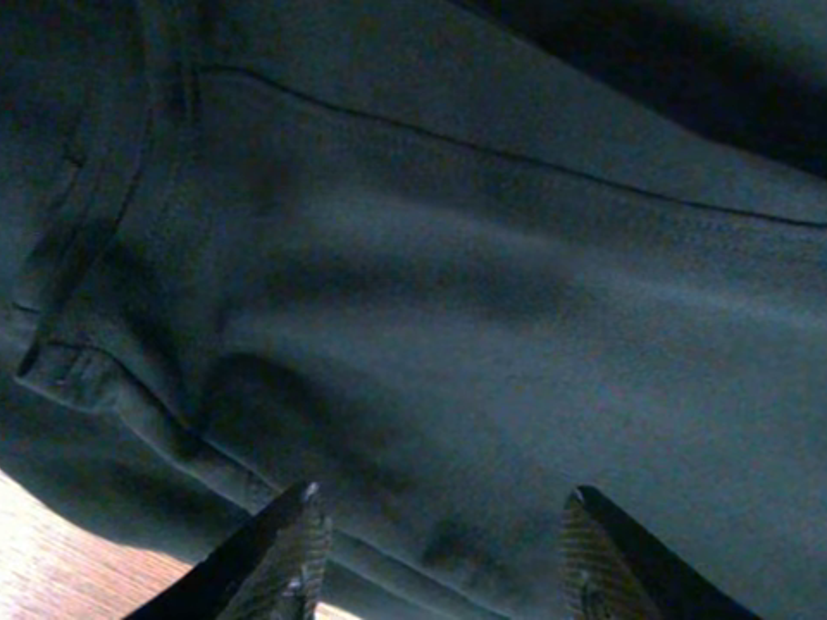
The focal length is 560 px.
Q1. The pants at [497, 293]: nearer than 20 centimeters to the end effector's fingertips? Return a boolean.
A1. true

